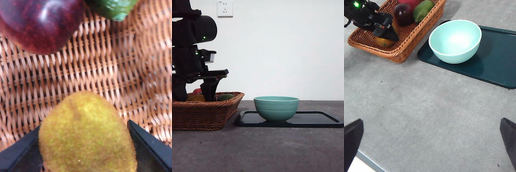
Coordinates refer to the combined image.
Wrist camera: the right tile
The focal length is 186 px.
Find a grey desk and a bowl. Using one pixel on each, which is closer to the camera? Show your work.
Grey desk: at (420, 117), depth ≈ 38.5 cm
Bowl: at (455, 40), depth ≈ 47.1 cm
Comparison: 38.5 < 47.1
Answer: grey desk
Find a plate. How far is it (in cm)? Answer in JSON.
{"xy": [502, 60], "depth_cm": 41.9}
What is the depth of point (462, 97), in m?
0.390
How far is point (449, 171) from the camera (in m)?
0.312
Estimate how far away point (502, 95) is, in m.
0.372
